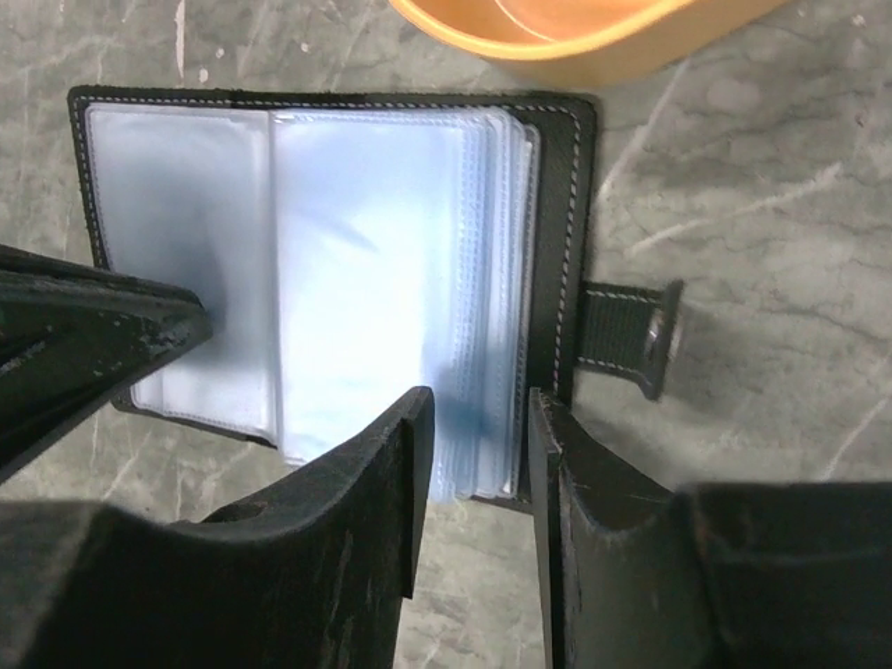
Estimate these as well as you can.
Q: Do I correct left or right to get aligned with the card holder near <548, 177>?
A: Right
Q: Need to know: does aligning with the orange oval dish near <569, 42> require a leftward move of the jaws? Write 1 for yes and 0 for no.
A: 0
Q: The card holder near <548, 177>: still ahead of the fingertips after they advance 5cm in the direction they face? Write 1 for yes and 0 for no.
A: 0
